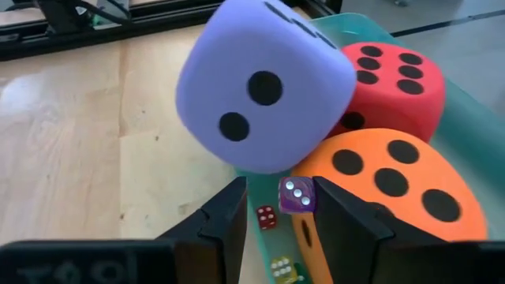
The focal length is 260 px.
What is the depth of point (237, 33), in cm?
11.3
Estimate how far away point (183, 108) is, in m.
0.140
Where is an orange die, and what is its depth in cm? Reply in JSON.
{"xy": [394, 189], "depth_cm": 12.8}
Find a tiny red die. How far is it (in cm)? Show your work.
Pixel: (267, 216)
Opposite edges: (264, 206), (269, 228)
Size in the image = sqrt((269 - 264)^2 + (228 - 206)^2) = 23 px
True size: about 1.7 cm
Distance from the camera = focal length * true size / size in the image = 260 * 1.7 / 23 = 19.2 cm
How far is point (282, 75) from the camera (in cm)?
11.9
